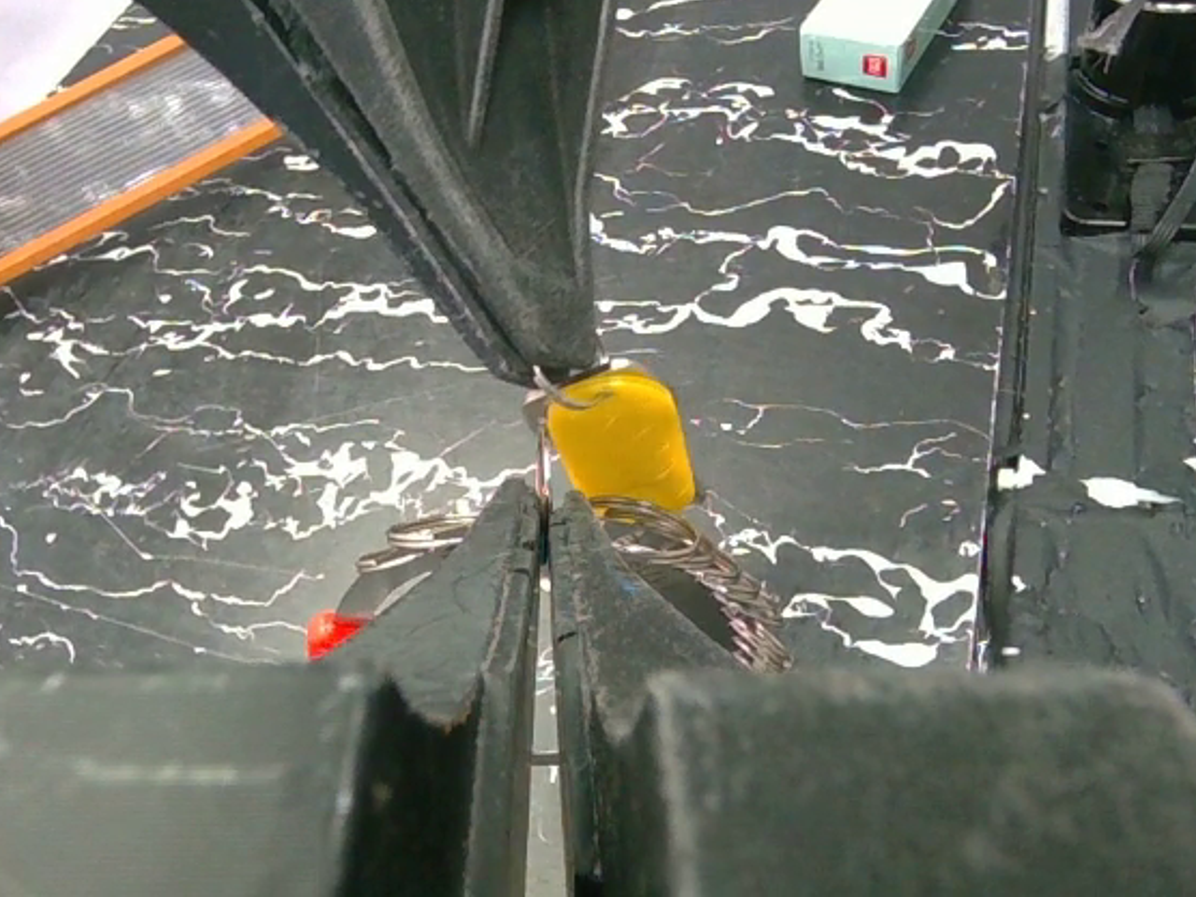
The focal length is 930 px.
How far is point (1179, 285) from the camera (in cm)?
38.4
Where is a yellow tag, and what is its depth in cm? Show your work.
Pixel: (622, 444)
Opposite edges: (561, 459), (683, 431)
Size in pixels = √((683 - 561)² + (459 - 431)²) = 125 px
True size ≈ 2.1 cm
Distance = focal length · true size / size in pixels = 930 · 2.1 / 125 = 15.6 cm
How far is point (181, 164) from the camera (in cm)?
58.1
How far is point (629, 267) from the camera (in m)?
0.465
